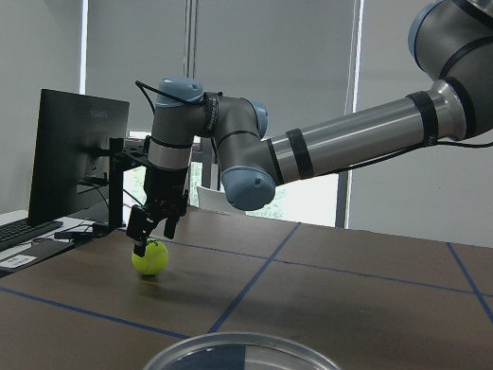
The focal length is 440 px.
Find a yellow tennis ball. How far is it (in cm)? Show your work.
Location: (149, 265)
Opposite edges: (138, 271), (164, 246)
Apparent size = √((164 − 138)² + (271 − 246)²) = 36 px
True size ≈ 6.6 cm
Distance = focal length × true size ÷ apparent size = 440 × 6.6 ÷ 36 = 80.7 cm
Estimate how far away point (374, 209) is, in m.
2.289
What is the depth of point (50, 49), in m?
2.492
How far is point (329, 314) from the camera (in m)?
0.699
